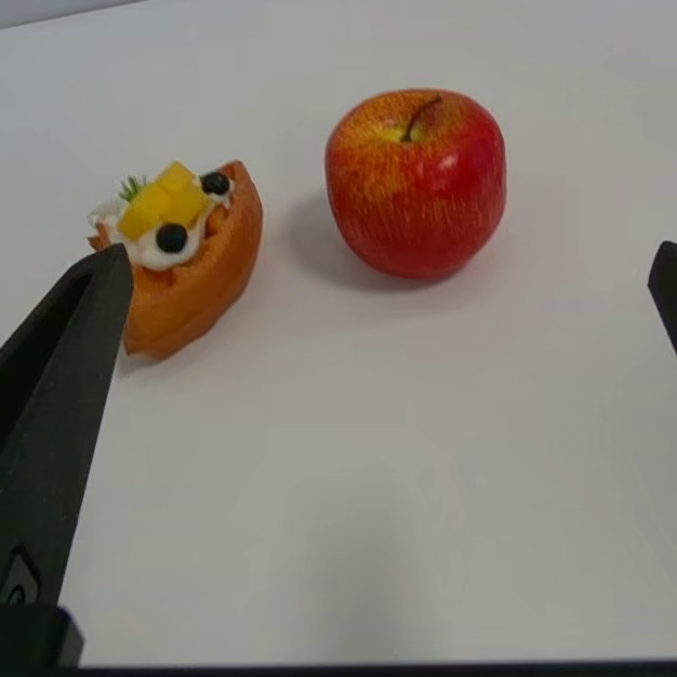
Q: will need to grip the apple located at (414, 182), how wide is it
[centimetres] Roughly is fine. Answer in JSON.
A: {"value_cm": 7}
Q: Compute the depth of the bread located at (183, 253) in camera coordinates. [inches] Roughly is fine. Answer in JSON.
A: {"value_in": 11}
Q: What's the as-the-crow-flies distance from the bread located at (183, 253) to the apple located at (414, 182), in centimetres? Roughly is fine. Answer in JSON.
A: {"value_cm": 10}
